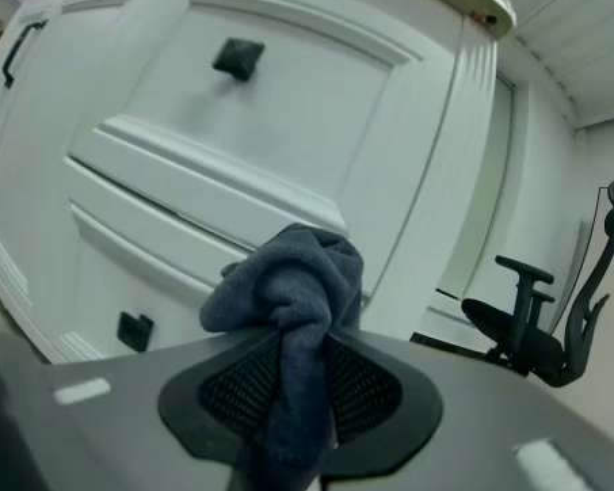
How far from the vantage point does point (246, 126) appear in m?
0.116

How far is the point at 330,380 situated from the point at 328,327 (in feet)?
0.103

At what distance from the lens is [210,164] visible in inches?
4.62

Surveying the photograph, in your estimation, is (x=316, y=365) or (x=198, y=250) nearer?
(x=316, y=365)

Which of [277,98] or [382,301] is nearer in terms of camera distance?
[277,98]

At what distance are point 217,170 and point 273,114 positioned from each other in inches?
2.02

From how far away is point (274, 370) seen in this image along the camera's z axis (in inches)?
3.90

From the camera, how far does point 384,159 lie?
0.124 m

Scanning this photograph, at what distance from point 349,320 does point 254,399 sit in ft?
0.205

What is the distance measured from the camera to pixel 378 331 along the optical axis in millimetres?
144

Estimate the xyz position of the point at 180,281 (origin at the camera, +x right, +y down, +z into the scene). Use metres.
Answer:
(-0.087, 0.026, 0.127)

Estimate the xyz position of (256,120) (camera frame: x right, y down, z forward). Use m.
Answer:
(-0.033, -0.081, 0.116)

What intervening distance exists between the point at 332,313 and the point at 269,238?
0.194ft

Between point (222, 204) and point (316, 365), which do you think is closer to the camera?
point (316, 365)

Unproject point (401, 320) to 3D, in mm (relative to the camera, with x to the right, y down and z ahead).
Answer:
(72, 58, 144)

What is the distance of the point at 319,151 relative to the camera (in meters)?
0.122

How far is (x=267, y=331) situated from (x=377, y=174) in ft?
0.378

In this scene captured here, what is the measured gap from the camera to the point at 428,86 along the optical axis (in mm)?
114

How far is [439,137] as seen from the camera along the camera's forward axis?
122 millimetres

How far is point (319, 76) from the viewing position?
11.2cm

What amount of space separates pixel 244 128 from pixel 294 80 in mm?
48
